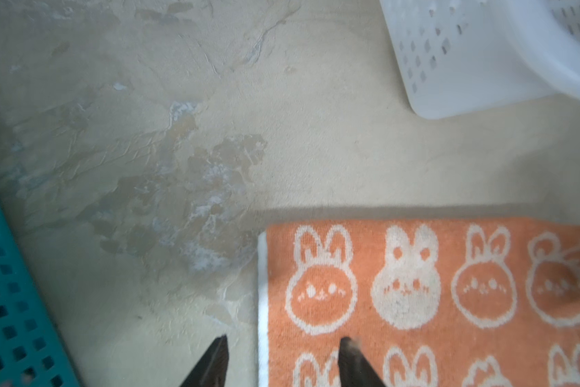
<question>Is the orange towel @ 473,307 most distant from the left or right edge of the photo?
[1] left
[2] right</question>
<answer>[1] left</answer>
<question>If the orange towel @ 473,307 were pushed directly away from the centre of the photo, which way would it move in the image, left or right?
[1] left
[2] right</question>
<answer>[2] right</answer>
